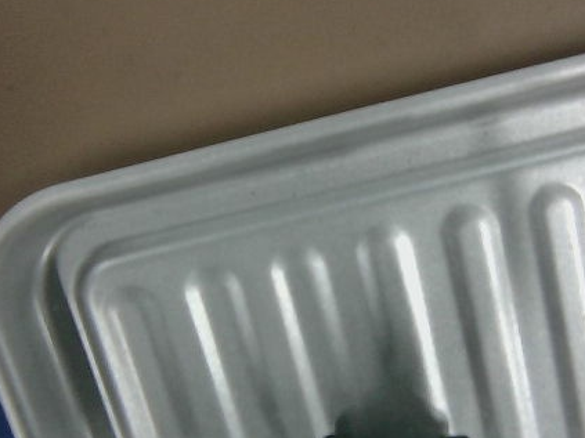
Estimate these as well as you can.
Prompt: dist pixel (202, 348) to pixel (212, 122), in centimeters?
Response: My estimate is 5.3 centimeters.

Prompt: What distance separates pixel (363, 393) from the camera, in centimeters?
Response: Approximately 15.2 centimeters.

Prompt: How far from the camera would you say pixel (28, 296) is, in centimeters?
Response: I'd say 15.1 centimeters.

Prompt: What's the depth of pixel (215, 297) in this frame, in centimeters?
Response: I'd say 15.1 centimeters.

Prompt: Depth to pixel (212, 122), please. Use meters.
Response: Pixel (212, 122) sits about 0.146 meters away.

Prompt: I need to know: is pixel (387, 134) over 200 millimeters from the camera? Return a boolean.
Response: False

